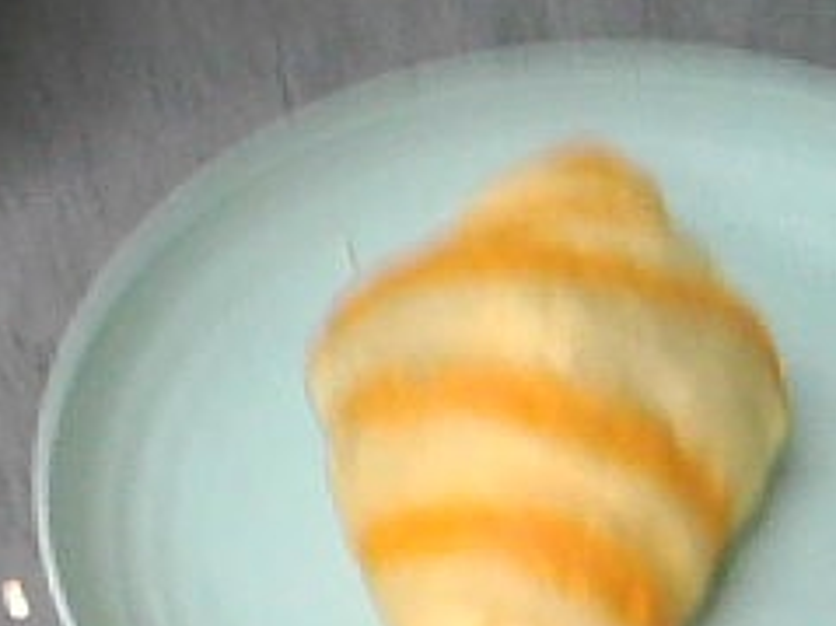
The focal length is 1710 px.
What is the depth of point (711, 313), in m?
0.300
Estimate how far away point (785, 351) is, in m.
0.339
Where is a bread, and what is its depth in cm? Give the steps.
Location: (554, 403)
Opposite edges: (366, 566), (783, 436)
Span in the image = √((783 - 366)² + (566 - 436)²) = 437 px
True span ≈ 7.8 cm
Distance from the camera = focal length × true span / span in the image = 1710 × 7.8 / 437 = 30.5 cm
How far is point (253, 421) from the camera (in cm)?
34.5
